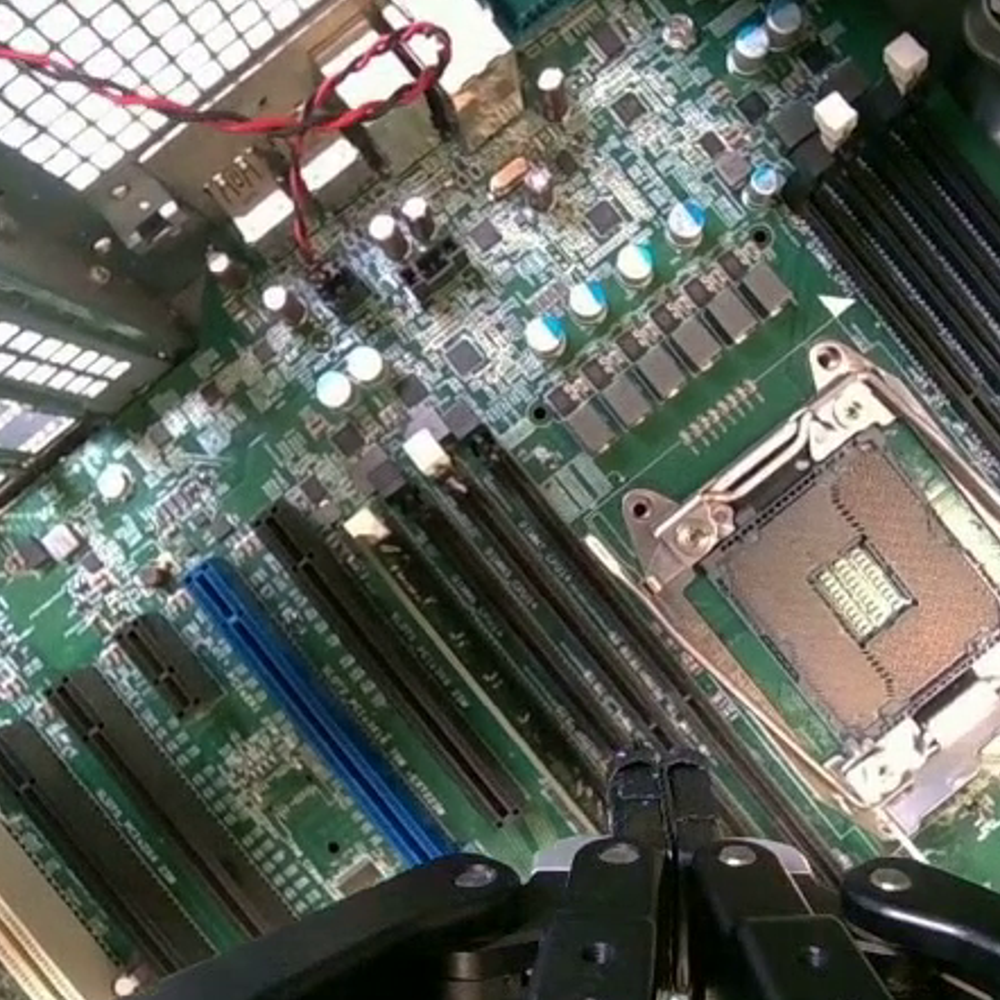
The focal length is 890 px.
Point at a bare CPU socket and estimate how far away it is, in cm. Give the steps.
Position in the image: (847, 575)
Endpoints: (784, 495), (941, 691)
Size in the image = √((941 - 784)² + (691 - 495)²) = 251 px
True size ≈ 5.8 cm
Distance = focal length · true size / size in the image = 890 · 5.8 / 251 = 20.6 cm
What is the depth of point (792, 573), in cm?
20.7
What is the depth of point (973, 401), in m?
0.21
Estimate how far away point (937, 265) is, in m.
0.21
